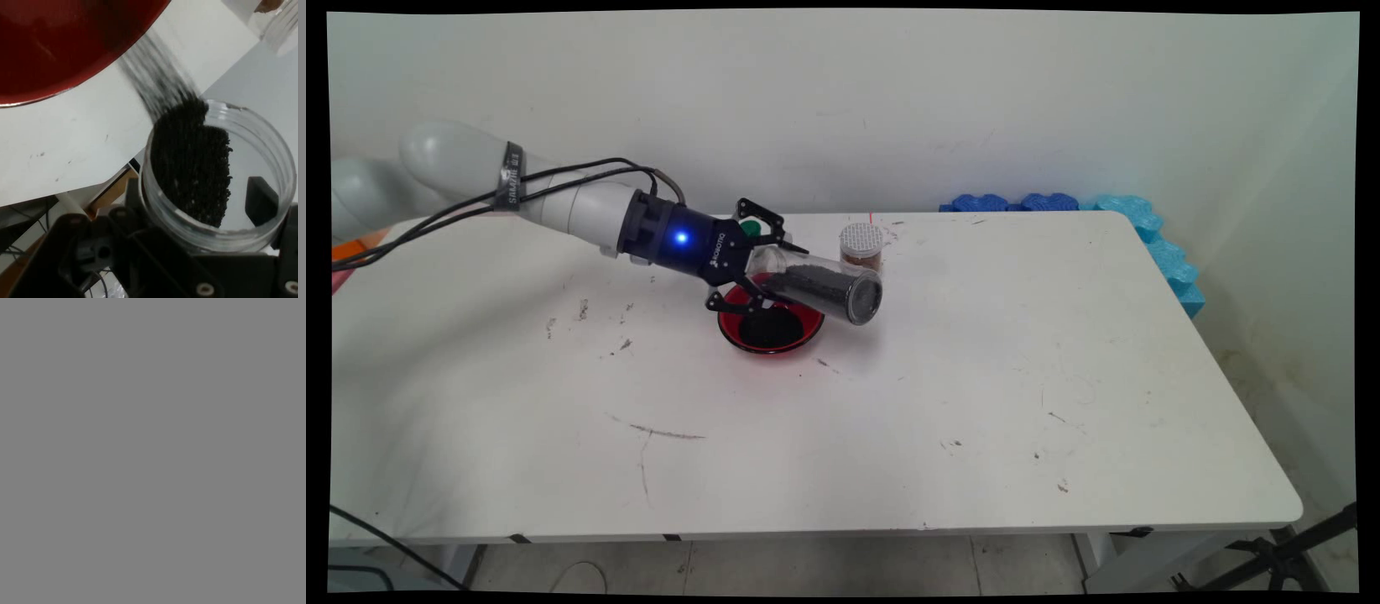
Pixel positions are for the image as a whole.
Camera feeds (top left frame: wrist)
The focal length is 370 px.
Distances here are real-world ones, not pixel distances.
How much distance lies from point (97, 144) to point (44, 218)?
2.613 ft

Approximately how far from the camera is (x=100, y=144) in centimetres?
59.8

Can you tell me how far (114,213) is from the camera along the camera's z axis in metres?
0.146

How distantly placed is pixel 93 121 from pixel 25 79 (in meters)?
0.291

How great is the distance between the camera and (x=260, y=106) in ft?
3.318

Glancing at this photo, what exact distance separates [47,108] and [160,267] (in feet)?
1.006

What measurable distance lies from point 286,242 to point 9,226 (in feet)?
5.335

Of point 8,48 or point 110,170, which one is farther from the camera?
point 110,170

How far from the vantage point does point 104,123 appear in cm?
53.2

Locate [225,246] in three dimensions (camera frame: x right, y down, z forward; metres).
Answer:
(0.029, 0.037, 0.145)

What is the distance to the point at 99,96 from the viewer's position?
442mm

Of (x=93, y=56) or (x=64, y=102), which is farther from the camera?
(x=64, y=102)

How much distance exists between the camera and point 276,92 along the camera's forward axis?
98.9cm

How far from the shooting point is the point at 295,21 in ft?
0.819

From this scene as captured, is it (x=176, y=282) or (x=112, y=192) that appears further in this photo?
(x=112, y=192)

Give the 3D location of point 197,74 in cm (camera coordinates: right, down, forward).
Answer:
(8.4, -13.0, 66.2)

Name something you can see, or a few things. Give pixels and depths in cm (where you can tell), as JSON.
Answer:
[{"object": "jar", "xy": [218, 176]}, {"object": "red bowl", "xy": [33, 49], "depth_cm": 21.5}]

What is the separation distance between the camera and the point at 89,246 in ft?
0.440
